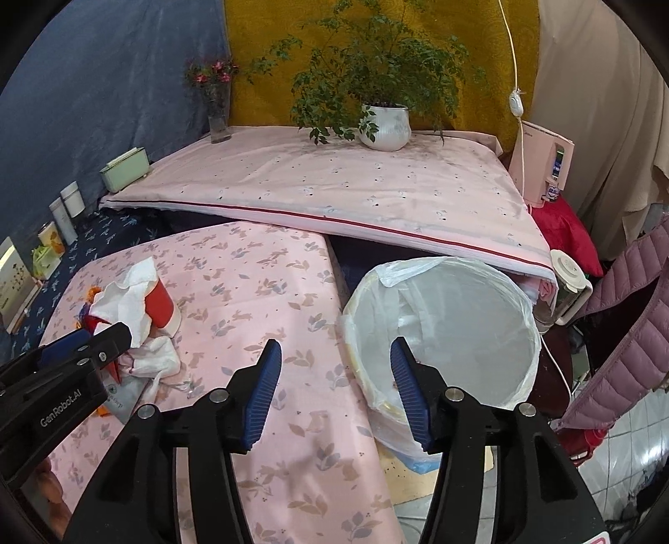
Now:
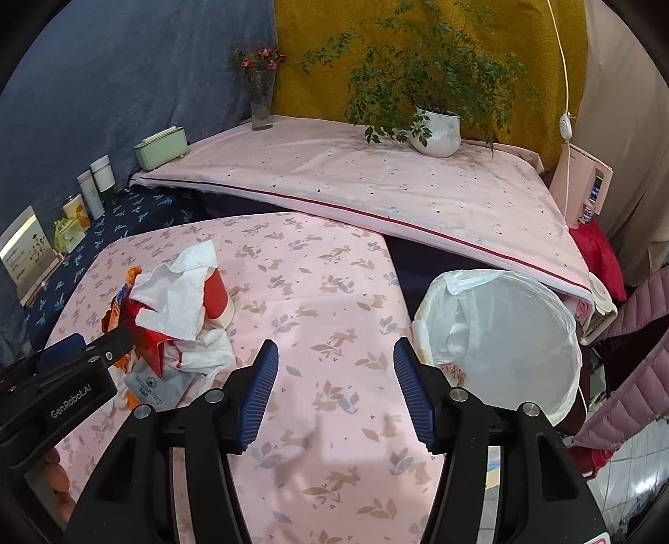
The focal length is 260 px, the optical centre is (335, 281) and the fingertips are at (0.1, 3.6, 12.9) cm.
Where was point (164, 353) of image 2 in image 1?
[119, 361]
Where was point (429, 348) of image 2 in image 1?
[355, 343]
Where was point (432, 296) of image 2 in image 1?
[362, 290]
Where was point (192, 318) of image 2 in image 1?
[137, 327]
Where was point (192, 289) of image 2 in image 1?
[136, 302]
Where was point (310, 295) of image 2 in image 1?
[246, 299]
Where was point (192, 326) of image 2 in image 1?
[137, 335]
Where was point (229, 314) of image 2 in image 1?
[176, 322]
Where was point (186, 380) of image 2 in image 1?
[140, 385]
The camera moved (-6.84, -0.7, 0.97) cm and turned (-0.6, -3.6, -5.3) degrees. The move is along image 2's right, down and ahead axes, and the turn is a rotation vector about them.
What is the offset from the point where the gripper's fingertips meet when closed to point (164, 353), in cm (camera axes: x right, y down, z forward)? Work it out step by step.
In image 1: (119, 361)
Lens distortion: too large to triangulate
Estimated depth ≈ 22.0 cm
Right of the camera ≈ -17.9 cm
Down from the camera ≈ 7.5 cm
From the fingertips = (right, down, depth) - fingertips = (-17.9, 7.5, 22.0) - (0.1, 3.6, 12.9) = (-18.0, 3.9, 9.1) cm
Between the fingers? no
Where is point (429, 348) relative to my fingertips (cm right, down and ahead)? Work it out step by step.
In image 1: (355, 343)
Lens distortion: too large to triangulate
Estimated depth ≈ 25.8 cm
Right of the camera ≈ 10.0 cm
Down from the camera ≈ 7.1 cm
From the fingertips = (right, down, depth) - fingertips = (10.0, 7.1, 25.8) - (0.1, 3.6, 12.9) = (9.9, 3.5, 12.9) cm
Between the fingers? no
